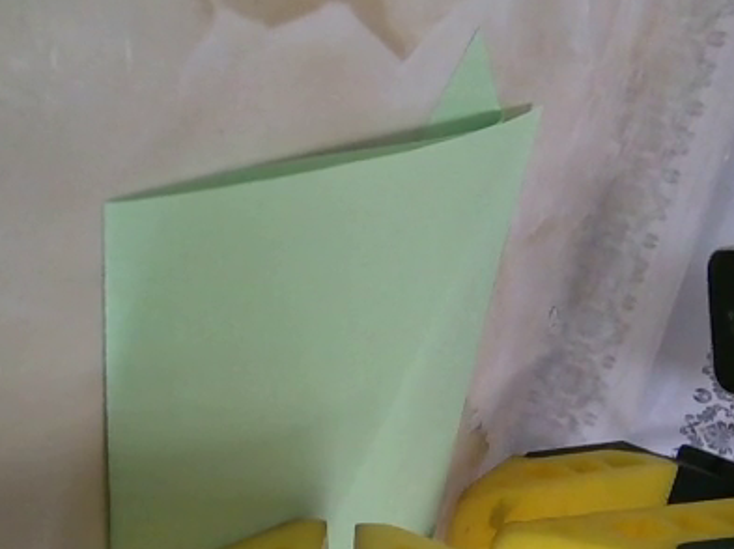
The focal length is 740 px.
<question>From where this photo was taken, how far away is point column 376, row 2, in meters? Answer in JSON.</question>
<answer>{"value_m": 0.079}</answer>
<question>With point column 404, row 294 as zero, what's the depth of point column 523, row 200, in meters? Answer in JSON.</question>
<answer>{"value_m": 0.040}</answer>
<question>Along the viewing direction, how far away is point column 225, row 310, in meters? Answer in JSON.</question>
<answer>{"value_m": 0.072}</answer>
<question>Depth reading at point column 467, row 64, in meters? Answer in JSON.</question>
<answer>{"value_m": 0.105}</answer>
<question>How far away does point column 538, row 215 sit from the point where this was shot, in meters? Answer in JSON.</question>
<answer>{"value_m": 0.162}</answer>
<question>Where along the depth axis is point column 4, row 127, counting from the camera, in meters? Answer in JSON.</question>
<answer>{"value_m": 0.046}</answer>
